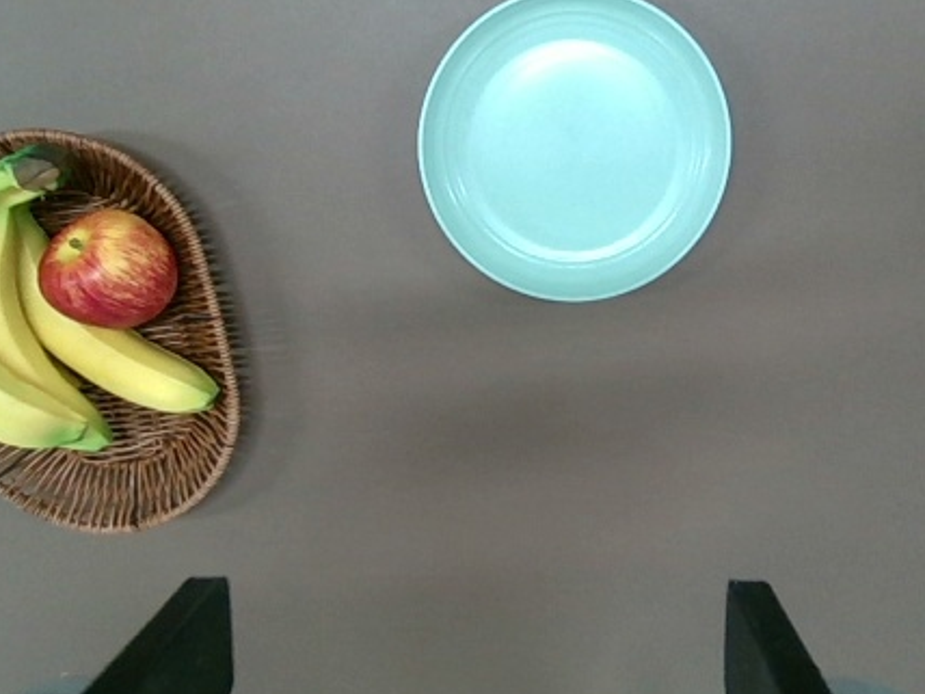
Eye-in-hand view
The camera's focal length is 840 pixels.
- Swinging the camera left or right would put the red apple closer to the centre of view. Which is it?
A: left
B: right
- A
- If the robot was trying to centre the red apple, did its aim overshoot to the right?
A: no
B: yes
- B
